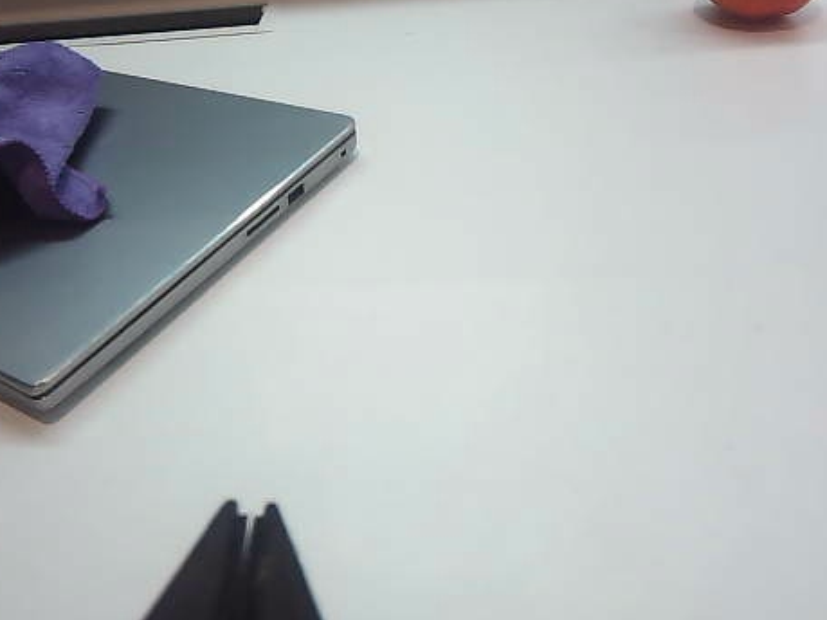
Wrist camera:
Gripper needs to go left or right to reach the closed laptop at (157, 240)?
Left, as far as I can tell.
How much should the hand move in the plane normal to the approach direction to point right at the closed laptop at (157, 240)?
Move the gripper 73 mm left and 118 mm down.
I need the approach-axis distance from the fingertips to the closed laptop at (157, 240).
Roughly 243 mm.
